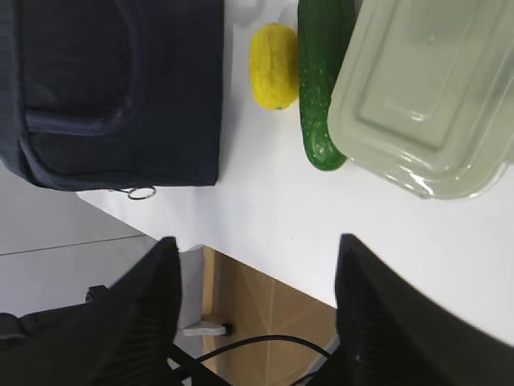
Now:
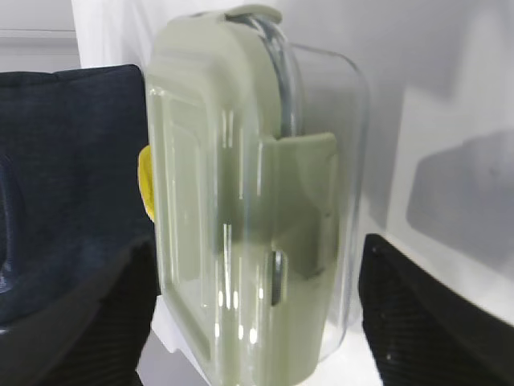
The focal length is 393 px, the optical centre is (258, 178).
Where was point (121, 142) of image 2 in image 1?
[204, 28]
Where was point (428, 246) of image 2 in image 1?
out of view
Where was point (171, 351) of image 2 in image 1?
[185, 249]
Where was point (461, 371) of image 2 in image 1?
on the gripper
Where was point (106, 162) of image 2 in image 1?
[190, 43]
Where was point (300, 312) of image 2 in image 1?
out of view
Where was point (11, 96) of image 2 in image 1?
out of view
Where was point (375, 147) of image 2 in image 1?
out of view
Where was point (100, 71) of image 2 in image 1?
out of view
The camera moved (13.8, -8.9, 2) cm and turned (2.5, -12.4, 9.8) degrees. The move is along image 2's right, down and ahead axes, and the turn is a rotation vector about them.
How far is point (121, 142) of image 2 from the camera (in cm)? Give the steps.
In image 1: (204, 28)
Lens distortion: small
With the camera's turn undone = (204, 28) rotated by (-2.5, 12.4, -9.8) degrees = (267, 53)
Disparity in x = 267 − 121 = 146 px
Pixels from centre = 267 − 258 = 9 px
Depth = (focal length × move right − pixels from centre × move ahead) ÷ disparity = (393 × 13.8 − 9 × 2) ÷ 146 = (5423.4 − 18) ÷ 146 = 5405.4 ÷ 146 = 37.0 cm
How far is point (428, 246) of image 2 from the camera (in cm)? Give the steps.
In image 1: out of view, so can't triangulate
Depth by eye ≈ 13.0 cm
